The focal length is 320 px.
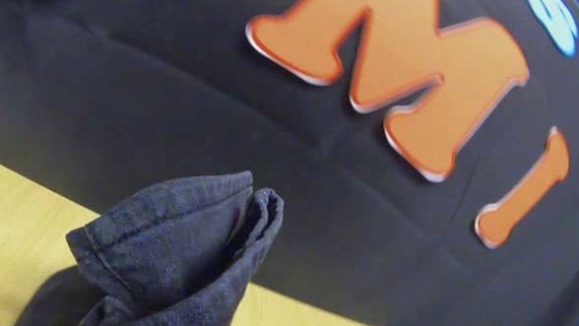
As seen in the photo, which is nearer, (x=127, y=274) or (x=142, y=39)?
(x=127, y=274)

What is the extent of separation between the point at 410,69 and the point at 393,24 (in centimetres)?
7.1

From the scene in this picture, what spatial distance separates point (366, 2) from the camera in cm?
34.7

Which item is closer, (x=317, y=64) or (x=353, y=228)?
(x=317, y=64)

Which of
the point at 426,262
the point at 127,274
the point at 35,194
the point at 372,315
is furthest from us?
the point at 372,315

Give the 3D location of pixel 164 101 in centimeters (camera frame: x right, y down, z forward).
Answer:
(-16.6, -10.1, 40.7)

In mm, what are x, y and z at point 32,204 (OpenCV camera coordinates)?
(-455, 72, 421)

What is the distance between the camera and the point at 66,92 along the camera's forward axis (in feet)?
1.259

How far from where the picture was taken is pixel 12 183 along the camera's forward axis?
42.7 centimetres

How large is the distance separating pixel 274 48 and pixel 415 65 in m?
0.192

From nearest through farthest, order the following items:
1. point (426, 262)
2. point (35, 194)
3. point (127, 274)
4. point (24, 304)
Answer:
point (127, 274), point (24, 304), point (35, 194), point (426, 262)

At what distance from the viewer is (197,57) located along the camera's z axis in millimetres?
375

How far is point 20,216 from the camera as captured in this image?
378mm

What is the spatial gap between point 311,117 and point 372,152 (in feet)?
0.360

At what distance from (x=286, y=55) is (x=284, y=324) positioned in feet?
1.854

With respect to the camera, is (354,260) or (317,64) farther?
(354,260)

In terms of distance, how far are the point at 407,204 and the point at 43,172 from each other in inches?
26.09

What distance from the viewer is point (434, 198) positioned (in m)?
0.507

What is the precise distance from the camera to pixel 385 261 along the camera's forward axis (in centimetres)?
58.0

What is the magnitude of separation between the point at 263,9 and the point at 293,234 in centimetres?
41.1

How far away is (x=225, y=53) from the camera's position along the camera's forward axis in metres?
0.375

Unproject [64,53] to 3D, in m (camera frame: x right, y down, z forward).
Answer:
(-0.301, -0.199, 0.348)

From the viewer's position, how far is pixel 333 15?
354 mm
